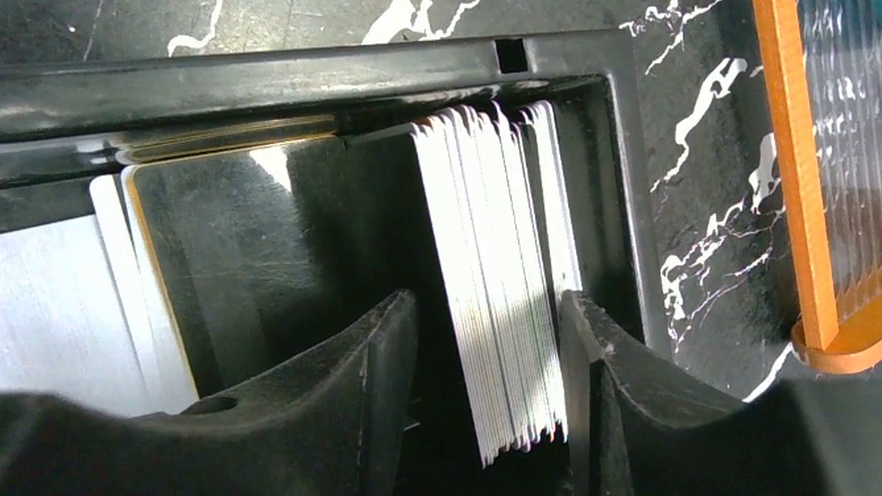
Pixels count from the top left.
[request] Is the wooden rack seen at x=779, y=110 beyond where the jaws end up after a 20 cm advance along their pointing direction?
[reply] No
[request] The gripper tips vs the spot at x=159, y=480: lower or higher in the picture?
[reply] Higher
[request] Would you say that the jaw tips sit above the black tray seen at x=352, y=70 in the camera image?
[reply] No
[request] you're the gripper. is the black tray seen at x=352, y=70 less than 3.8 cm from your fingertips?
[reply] No
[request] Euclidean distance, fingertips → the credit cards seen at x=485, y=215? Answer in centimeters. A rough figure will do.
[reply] About 3 cm
